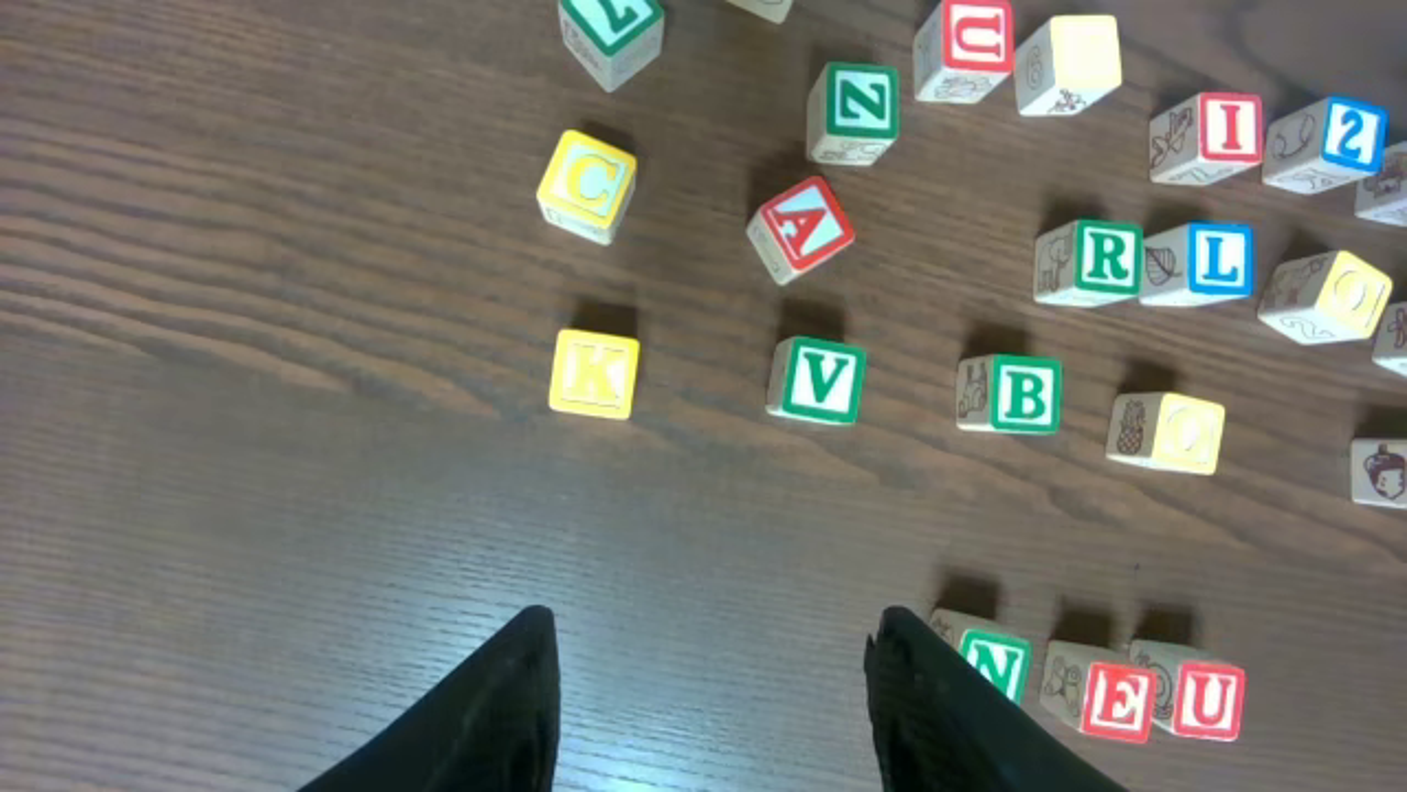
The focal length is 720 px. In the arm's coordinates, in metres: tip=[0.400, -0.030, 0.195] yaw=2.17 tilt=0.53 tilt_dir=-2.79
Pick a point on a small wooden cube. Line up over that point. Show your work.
Small wooden cube: at (1326, 139)
Spot straight below the gripper: (635, 507)
Gap right in the image ~ 0.293 m
Gap up in the image ~ 0.161 m
Image right, in the arm's axes = (cos(yaw), sin(yaw)) = (cos(2.17), sin(2.17)) = (-0.564, 0.826)
Image up, in the arm's axes = (-sin(yaw), cos(yaw)) = (-0.826, -0.564)
Move = gap right * image right + gap up * image up = 0.293 * (-0.564, 0.826) + 0.161 * (-0.826, -0.564) = (-0.298, 0.151) m
Goal = tip + move = (0.400, -0.030) + (-0.298, 0.151) = (0.102, 0.121) m
Distance to move = sqrt((-0.298)**2 + 0.151**2) = 0.334 m
Lined up before moving (within 0.02 m)? 0.334 >= 0.02, so no
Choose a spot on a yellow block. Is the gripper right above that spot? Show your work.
Yellow block: at (599, 359)
Spot straight below the gripper: (635, 507)
Gap right in the image ~ -0.016 m
Gap up in the image ~ 0.058 m
Image right, in the arm's axes = (cos(yaw), sin(yaw)) = (cos(2.17), sin(2.17)) = (-0.564, 0.826)
Image up, in the arm's axes = (-sin(yaw), cos(yaw)) = (-0.826, -0.564)
Move = gap right * image right + gap up * image up = -0.016 * (-0.564, 0.826) + 0.058 * (-0.826, -0.564) = (-0.039, -0.046) m
Goal = tip + move = (0.400, -0.030) + (-0.039, -0.046) = (0.361, -0.076) m
Distance to move = sqrt((-0.039)**2 + (-0.046)**2) = 0.060 m
Lined up (within 0.02 m)? 0.060 >= 0.02, so no
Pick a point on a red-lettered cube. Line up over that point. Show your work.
Red-lettered cube: at (799, 229)
Spot straight below the gripper: (635, 507)
Gap right in the image ~ 0.059 m
Gap up in the image ~ 0.110 m
Image right, in the arm's axes = (cos(yaw), sin(yaw)) = (cos(2.17), sin(2.17)) = (-0.564, 0.826)
Image up, in the arm's axes = (-sin(yaw), cos(yaw)) = (-0.826, -0.564)
Move = gap right * image right + gap up * image up = 0.059 * (-0.564, 0.826) + 0.110 * (-0.826, -0.564) = (-0.124, -0.013) m
Goal = tip + move = (0.400, -0.030) + (-0.124, -0.013) = (0.276, -0.043) m
Distance to move = sqrt((-0.124)**2 + (-0.013)**2) = 0.125 m
Lined up before moving (within 0.02 m)? 0.125 >= 0.02, so no
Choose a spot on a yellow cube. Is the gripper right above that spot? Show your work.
Yellow cube: at (588, 183)
Spot straight below the gripper: (635, 507)
Gap right in the image ~ -0.021 m
Gap up in the image ~ 0.123 m
Image right, in the arm's axes = (cos(yaw), sin(yaw)) = (cos(2.17), sin(2.17)) = (-0.564, 0.826)
Image up, in the arm's axes = (-sin(yaw), cos(yaw)) = (-0.826, -0.564)
Move = gap right * image right + gap up * image up = -0.021 * (-0.564, 0.826) + 0.123 * (-0.826, -0.564) = (-0.090, -0.087) m
Goal = tip + move = (0.400, -0.030) + (-0.090, -0.087) = (0.310, -0.117) m
Distance to move = sqrt((-0.090)**2 + (-0.087)**2) = 0.125 m
Lined up (within 0.02 m)? 0.125 >= 0.02, so no
